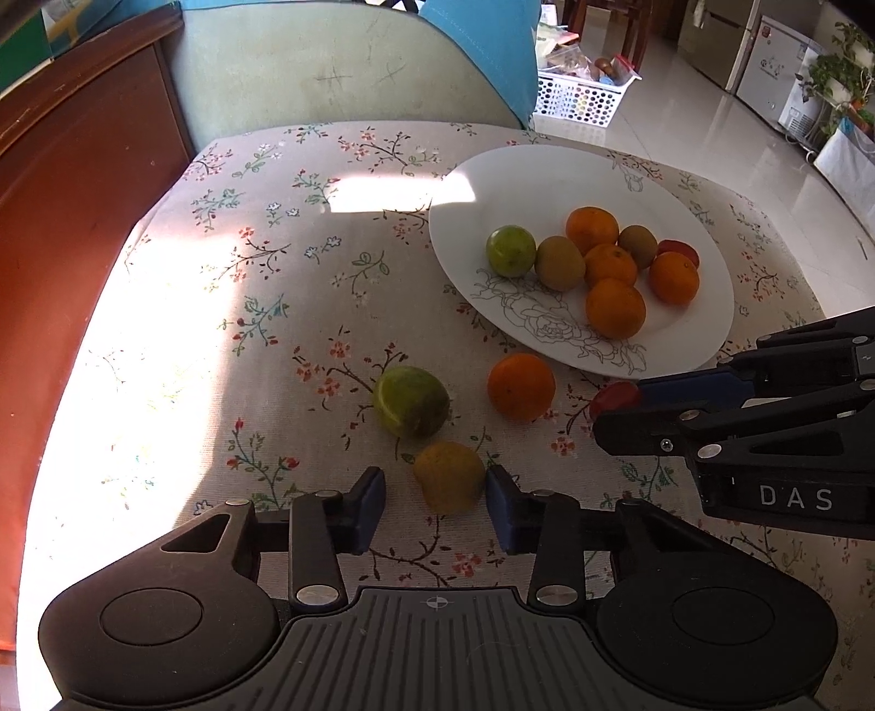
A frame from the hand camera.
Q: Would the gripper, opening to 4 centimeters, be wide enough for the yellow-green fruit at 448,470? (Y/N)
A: Y.
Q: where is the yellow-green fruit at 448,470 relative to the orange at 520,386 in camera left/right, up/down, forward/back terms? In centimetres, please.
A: 3.1 centimeters left, 3.1 centimeters down, 1.8 centimeters back.
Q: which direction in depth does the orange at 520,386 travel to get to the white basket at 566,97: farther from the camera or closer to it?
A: Farther.
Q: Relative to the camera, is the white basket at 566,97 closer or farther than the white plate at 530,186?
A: Farther.
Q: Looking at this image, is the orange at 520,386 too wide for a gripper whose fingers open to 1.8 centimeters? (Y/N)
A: Y.
